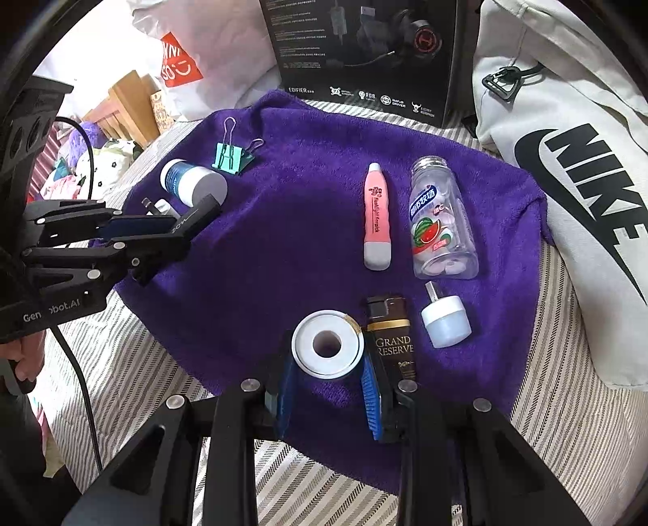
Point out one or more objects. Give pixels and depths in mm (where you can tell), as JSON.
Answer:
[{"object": "white tape roll", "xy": [327, 344], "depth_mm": 107}, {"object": "clear candy bottle", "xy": [441, 227]}, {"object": "pink pen", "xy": [377, 217], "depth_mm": 152}, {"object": "small white plug", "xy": [445, 320], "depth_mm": 111}]

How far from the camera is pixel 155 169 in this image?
0.197m

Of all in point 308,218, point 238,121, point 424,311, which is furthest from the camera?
point 238,121

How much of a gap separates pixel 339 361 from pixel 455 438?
55 mm

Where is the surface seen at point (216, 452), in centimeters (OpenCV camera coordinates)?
(-2.8, 4.5, 4.6)

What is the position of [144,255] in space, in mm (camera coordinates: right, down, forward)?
(-105, -11, 113)

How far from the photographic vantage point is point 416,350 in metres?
0.126

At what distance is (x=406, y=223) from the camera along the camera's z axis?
160mm

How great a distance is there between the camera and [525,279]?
4.16 inches

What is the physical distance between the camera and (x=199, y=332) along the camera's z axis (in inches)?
5.86

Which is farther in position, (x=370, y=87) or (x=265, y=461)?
(x=370, y=87)

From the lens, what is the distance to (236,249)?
17.2cm

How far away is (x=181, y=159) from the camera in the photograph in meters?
0.193

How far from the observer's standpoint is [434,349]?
0.410 ft

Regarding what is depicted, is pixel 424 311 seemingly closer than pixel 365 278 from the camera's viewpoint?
Yes

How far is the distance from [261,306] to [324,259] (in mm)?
50

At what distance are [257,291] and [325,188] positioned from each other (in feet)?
0.304

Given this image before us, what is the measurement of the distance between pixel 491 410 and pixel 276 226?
0.167m
